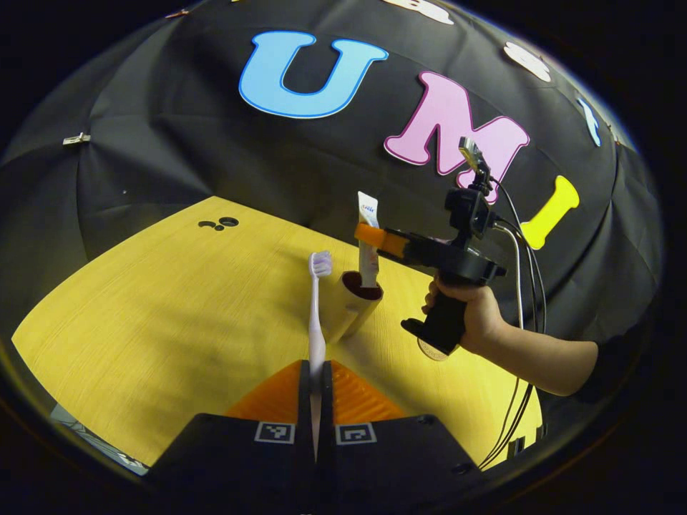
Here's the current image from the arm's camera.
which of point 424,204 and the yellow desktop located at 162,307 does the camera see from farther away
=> Seen from the camera, of point 424,204 and the yellow desktop located at 162,307 the further one is point 424,204.
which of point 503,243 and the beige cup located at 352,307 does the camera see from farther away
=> Seen from the camera, of point 503,243 and the beige cup located at 352,307 the further one is point 503,243.
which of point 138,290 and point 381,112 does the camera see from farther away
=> Seen from the camera, of point 138,290 and point 381,112 the further one is point 381,112.
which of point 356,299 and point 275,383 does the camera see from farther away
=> Seen from the camera, of point 356,299 and point 275,383 the further one is point 356,299.
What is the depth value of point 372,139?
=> Point 372,139 appears at a camera distance of 468 mm.
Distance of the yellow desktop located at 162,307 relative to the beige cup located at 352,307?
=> The 3D distance between the beige cup located at 352,307 and the yellow desktop located at 162,307 comes to 291 mm.
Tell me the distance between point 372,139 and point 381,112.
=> Point 372,139 and point 381,112 are 80 mm apart.
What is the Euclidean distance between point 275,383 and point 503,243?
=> The distance of point 275,383 from point 503,243 is about 693 mm.
